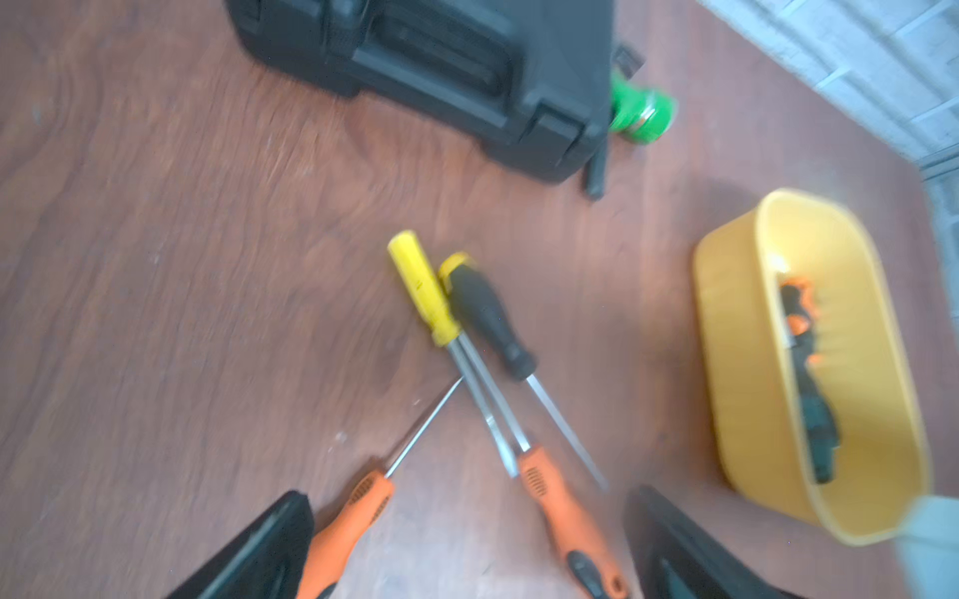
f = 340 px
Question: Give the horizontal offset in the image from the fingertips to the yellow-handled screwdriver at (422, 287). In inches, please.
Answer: Should be 1.2 inches left.

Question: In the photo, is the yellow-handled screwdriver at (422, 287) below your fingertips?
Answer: No.

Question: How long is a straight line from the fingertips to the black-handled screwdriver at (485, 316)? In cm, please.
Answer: I'd put it at 12.5 centimetres.

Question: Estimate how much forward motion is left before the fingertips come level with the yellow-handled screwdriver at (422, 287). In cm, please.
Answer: 12.7 centimetres in the pointing direction.

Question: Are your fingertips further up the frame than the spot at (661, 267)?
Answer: No.

